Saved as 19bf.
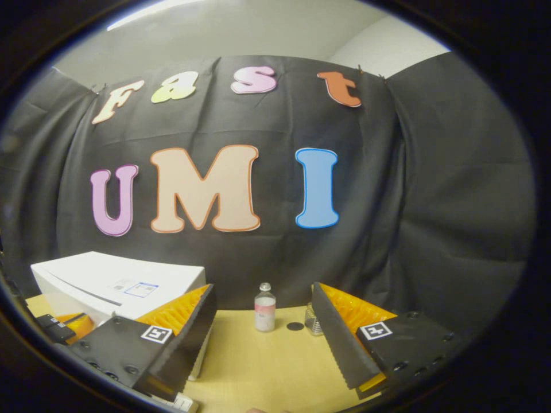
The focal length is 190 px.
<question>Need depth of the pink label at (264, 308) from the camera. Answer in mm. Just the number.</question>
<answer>422</answer>
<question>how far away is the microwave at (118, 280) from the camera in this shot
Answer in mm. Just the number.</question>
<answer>240</answer>
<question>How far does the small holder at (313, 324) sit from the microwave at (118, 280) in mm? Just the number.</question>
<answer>512</answer>
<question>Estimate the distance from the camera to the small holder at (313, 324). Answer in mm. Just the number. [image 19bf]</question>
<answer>416</answer>
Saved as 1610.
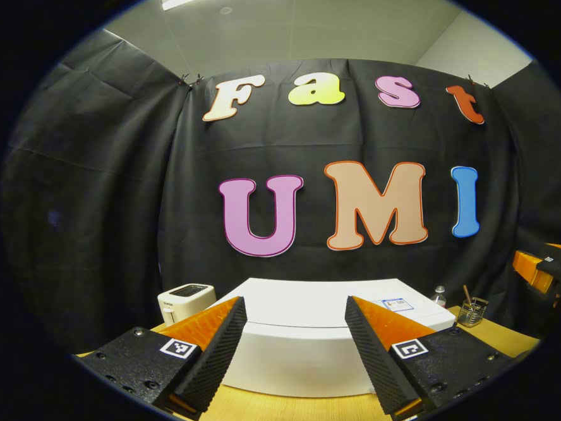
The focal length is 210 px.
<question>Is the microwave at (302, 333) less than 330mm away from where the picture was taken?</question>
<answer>yes</answer>
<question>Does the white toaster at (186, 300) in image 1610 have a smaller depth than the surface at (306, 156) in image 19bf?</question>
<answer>yes</answer>
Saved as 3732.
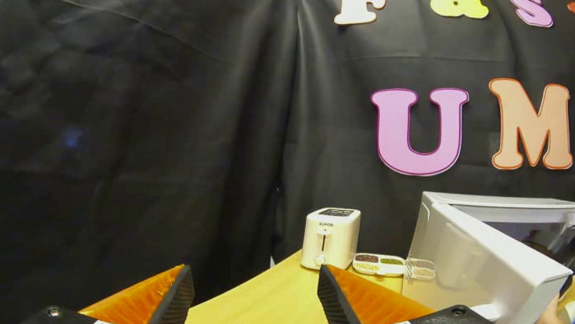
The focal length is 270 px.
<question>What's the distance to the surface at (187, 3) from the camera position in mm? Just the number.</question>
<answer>518</answer>
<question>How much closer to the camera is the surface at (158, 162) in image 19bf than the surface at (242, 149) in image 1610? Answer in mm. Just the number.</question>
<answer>198</answer>
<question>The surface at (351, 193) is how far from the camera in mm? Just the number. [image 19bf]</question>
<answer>667</answer>
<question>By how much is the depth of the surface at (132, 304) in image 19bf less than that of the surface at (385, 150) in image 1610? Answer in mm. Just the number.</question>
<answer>410</answer>
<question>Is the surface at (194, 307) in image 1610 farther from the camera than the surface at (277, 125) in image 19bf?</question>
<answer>no</answer>
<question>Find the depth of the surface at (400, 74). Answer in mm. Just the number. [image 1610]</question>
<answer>595</answer>
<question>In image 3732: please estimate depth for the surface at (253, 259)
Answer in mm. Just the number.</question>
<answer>806</answer>
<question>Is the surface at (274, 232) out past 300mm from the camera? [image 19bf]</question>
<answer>yes</answer>
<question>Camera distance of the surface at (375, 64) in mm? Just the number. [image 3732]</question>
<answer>833</answer>
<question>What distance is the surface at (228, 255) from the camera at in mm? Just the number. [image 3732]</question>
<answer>695</answer>
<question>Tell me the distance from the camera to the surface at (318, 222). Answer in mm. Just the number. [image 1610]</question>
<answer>611</answer>
